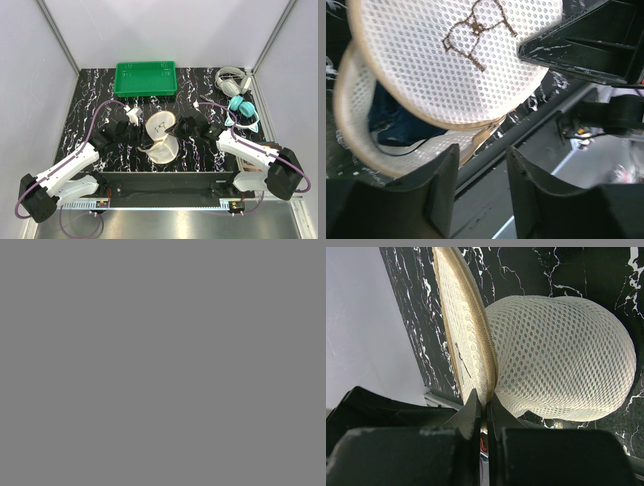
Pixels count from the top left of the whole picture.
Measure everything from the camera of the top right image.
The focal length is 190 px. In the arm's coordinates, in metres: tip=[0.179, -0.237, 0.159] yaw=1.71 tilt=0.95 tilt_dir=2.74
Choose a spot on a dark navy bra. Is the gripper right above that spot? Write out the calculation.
Dark navy bra: at (400, 127)
Spot straight below the gripper: (423, 126)
Offset right in the image ≈ -0.040 m
Offset up in the image ≈ 0.008 m
Image right, in the arm's axes = (cos(yaw), sin(yaw)) = (cos(1.71), sin(1.71)) = (-0.139, 0.990)
Image up, in the arm's axes = (-sin(yaw), cos(yaw)) = (-0.990, -0.139)
Move = offset right × image right + offset up × image up = -0.040 × (-0.139, 0.990) + 0.008 × (-0.990, -0.139) = (-0.002, -0.041) m
New position = tip + move = (0.179, -0.237) + (-0.002, -0.041) = (0.177, -0.278) m
Distance to move = √((-0.002)² + (-0.041)²) = 0.041 m
Lined up (within 0.02 m)? 0.041 ≥ 0.02, so no
